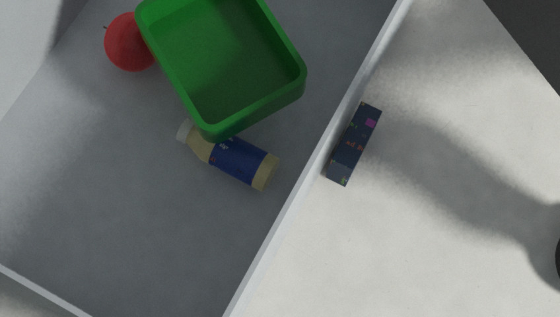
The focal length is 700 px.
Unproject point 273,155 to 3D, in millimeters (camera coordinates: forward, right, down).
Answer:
(863, -9, -4)

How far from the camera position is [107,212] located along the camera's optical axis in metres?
0.865

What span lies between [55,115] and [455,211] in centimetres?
52.9

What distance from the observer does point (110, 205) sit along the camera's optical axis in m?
0.869

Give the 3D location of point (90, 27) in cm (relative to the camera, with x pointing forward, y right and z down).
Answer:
(94.9, -25.7, -17.8)

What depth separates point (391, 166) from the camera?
35.59 inches

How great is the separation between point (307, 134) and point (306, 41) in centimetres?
13.6

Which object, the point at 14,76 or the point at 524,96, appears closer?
the point at 14,76

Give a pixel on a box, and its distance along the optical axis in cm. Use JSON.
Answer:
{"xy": [352, 144], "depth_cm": 83.4}

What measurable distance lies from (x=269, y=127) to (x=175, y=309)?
260 millimetres

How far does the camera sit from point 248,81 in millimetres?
848

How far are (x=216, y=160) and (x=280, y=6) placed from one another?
25.6 cm

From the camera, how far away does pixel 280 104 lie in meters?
0.823

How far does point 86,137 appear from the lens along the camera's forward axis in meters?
0.896

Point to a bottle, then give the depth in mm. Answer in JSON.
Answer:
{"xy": [232, 156], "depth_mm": 848}

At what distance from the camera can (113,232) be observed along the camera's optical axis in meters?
0.857

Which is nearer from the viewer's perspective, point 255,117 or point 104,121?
point 255,117

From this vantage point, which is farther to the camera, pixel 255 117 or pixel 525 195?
pixel 525 195

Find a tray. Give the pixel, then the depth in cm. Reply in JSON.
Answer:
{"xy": [222, 61], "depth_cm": 85.5}

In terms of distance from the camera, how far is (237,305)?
2.268ft
